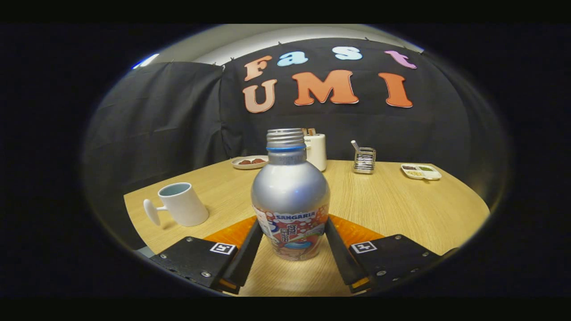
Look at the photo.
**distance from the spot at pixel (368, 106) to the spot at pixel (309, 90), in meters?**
I get 0.353 m.

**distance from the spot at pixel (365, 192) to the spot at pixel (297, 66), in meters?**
I get 0.882 m.

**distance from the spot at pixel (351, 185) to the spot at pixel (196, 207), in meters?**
I get 0.384 m.

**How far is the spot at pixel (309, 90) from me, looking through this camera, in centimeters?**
74.6 cm from the camera.

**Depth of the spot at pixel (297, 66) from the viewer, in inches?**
Around 27.5 in.

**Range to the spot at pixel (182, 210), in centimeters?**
About 19.9 cm.

